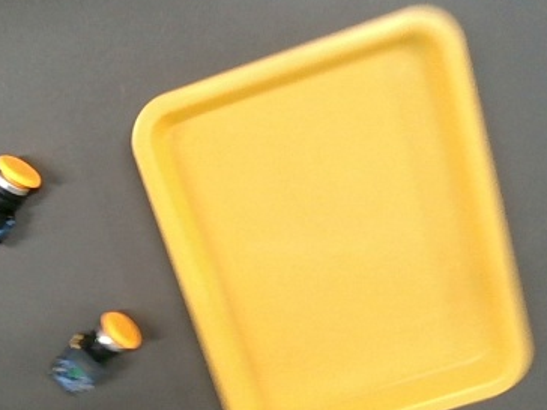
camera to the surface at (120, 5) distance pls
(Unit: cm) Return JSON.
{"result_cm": 47.2}
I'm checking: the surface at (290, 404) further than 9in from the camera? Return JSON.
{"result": true}
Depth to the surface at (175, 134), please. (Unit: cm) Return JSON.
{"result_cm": 48.7}
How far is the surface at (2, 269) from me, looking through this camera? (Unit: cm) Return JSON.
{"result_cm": 49.6}
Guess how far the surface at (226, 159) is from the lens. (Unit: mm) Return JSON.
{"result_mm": 495}
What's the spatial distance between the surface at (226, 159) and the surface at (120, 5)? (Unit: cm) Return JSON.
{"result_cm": 14.9}
